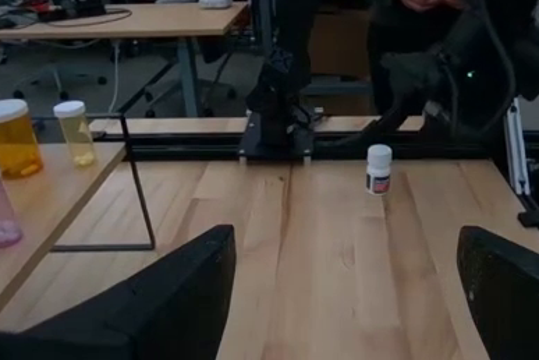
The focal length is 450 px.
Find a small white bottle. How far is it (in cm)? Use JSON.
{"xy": [380, 151], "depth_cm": 64.3}
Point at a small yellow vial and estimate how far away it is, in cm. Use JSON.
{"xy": [2, 120], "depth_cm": 40.8}
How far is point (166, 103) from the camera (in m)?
3.19
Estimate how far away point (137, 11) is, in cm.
257.3
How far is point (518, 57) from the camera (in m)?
0.53
